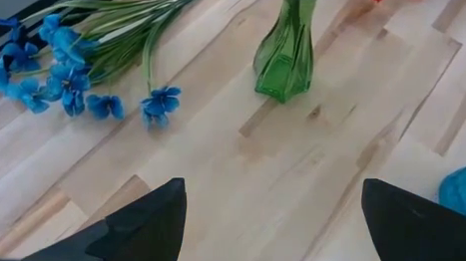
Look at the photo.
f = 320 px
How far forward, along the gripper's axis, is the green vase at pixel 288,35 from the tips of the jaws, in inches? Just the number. 7.9
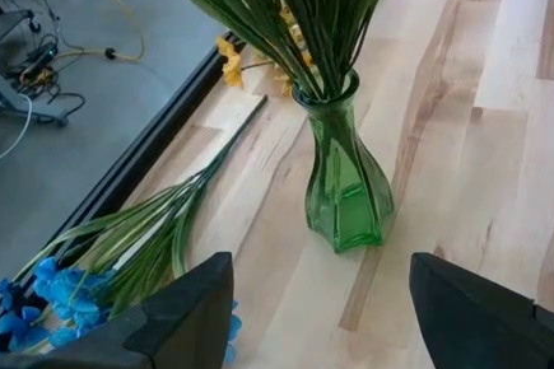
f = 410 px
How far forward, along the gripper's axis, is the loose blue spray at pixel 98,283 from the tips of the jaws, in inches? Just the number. 6.3
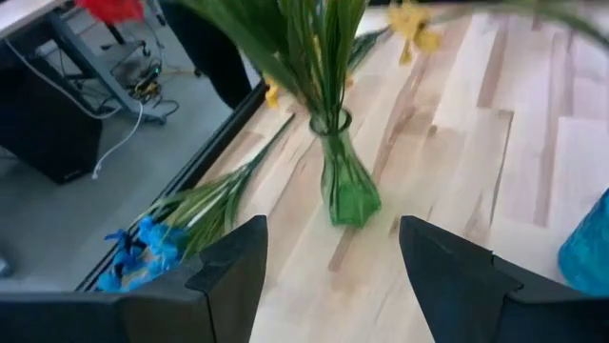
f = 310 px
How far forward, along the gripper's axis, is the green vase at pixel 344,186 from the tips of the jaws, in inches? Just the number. 7.4
